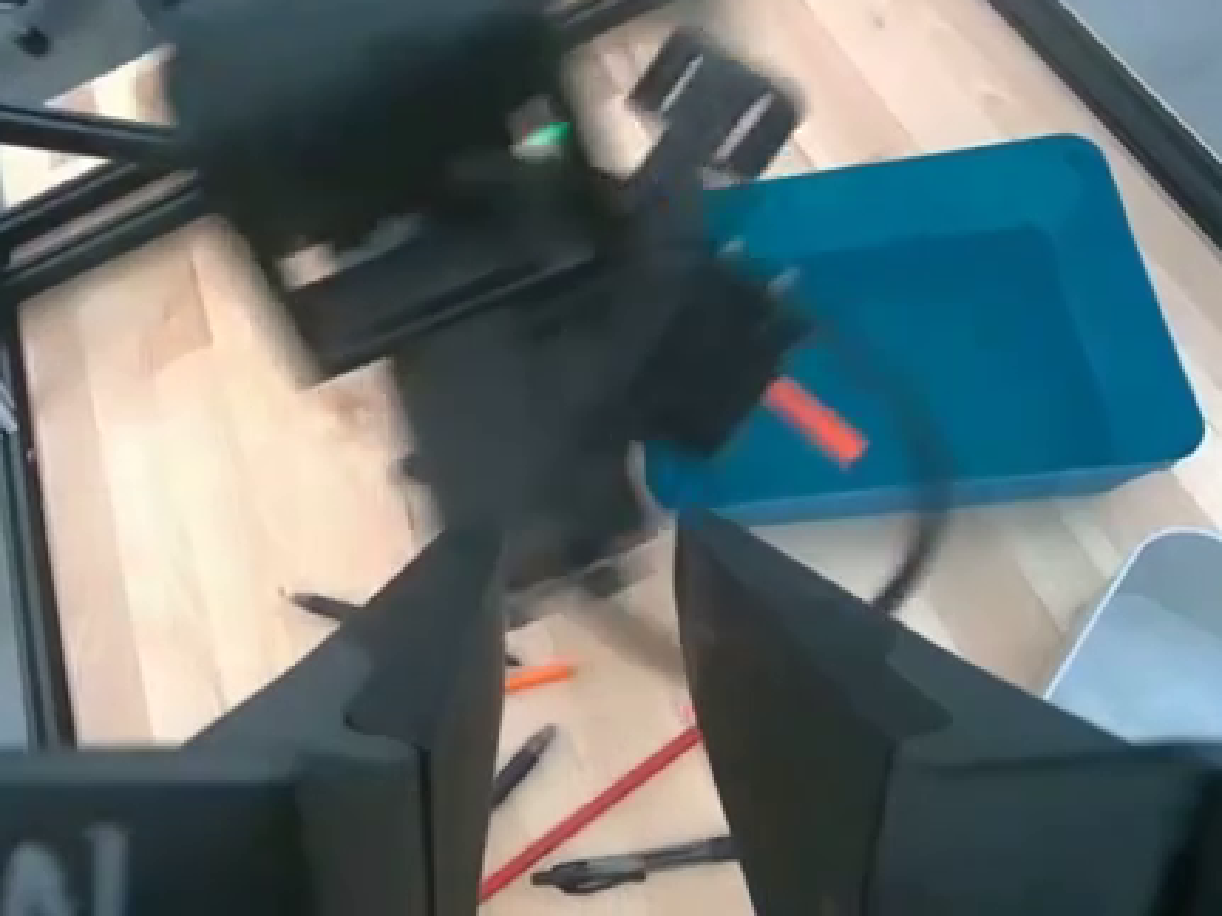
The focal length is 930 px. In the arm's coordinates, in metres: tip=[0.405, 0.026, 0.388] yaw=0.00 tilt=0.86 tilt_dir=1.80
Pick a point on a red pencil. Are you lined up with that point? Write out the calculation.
Red pencil: at (645, 775)
Where the gripper would land, going straight down: (748, 796)
Gap right in the picture: about -0.050 m
Gap up in the picture: about 0.010 m
Picture right, in the arm's axes = (cos(yaw), sin(yaw)) = (cos(0.00), sin(0.00)) = (1.000, 0.000)
Picture up, in the arm's axes = (-sin(yaw), cos(yaw)) = (0.000, 1.000)
Move = gap right * picture right + gap up * picture up = -0.050 * (1.000, 0.000) + 0.010 * (0.000, 1.000) = (-0.050, 0.010) m
New position = tip + move = (0.405, 0.026) + (-0.050, 0.010) = (0.355, 0.036) m
Distance to move = sqrt((-0.050)^2 + 0.010^2) = 0.051 m
Lined up (within 0.02 m)? 0.051 >= 0.02, so no
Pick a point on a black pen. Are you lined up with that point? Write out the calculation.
Black pen: at (517, 764)
Where the gripper would land, going straight down: (748, 796)
Gap right in the picture: about -0.115 m
Gap up in the picture: about 0.017 m
Picture right, in the arm's axes = (cos(yaw), sin(yaw)) = (cos(0.00), sin(0.00)) = (1.000, 0.000)
Picture up, in the arm's axes = (-sin(yaw), cos(yaw)) = (0.000, 1.000)
Move = gap right * picture right + gap up * picture up = -0.115 * (1.000, 0.000) + 0.017 * (0.000, 1.000) = (-0.115, 0.017) m
New position = tip + move = (0.405, 0.026) + (-0.115, 0.017) = (0.290, 0.043) m
Distance to move = sqrt((-0.115)^2 + 0.017^2) = 0.116 m
Lined up (within 0.02 m)? 0.116 >= 0.02, so no
